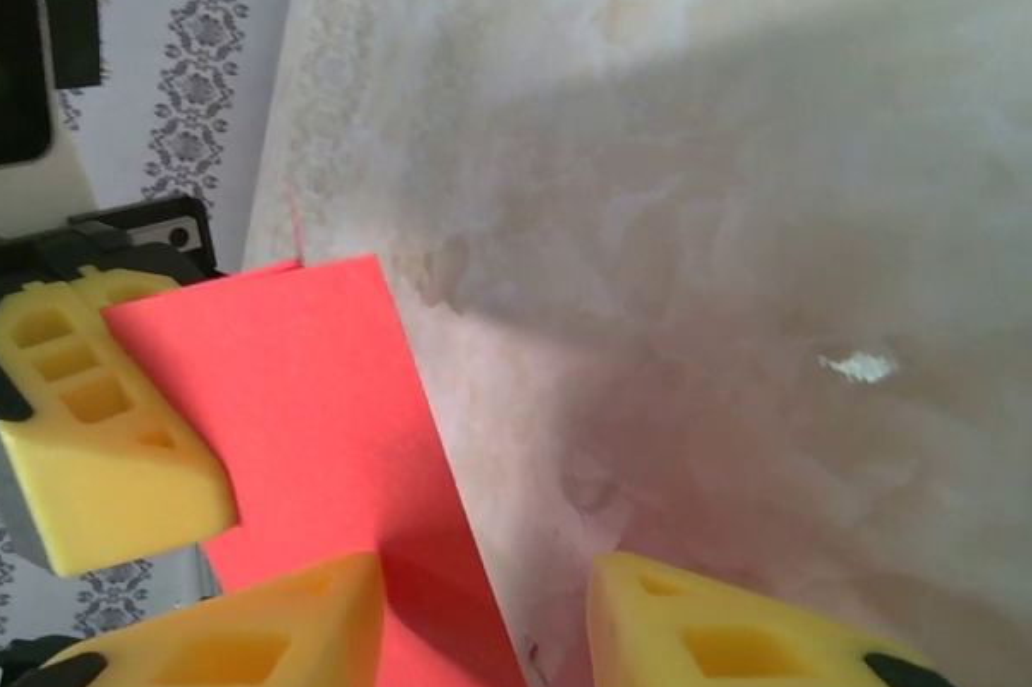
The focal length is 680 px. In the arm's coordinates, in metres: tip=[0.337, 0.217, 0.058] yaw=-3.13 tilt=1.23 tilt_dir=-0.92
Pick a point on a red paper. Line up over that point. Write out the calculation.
Red paper: at (287, 365)
Where the gripper would land: (488, 583)
Gap right in the picture: about -0.003 m
Gap up in the picture: about 0.028 m
Picture right, in the arm's axes = (cos(yaw), sin(yaw)) = (cos(-3.13), sin(-3.13)) = (-1.000, -0.012)
Picture up, in the arm's axes = (-sin(yaw), cos(yaw)) = (0.012, -1.000)
Move = gap right * picture right + gap up * picture up = -0.003 * (-1.000, -0.012) + 0.028 * (0.012, -1.000) = (0.003, -0.028) m
New position = tip + move = (0.337, 0.217) + (0.003, -0.028) = (0.340, 0.189) m
Distance to move = sqrt(0.003^2 + (-0.028)^2) = 0.028 m
Already lined up (within 0.02 m)? 0.028 >= 0.02, so no
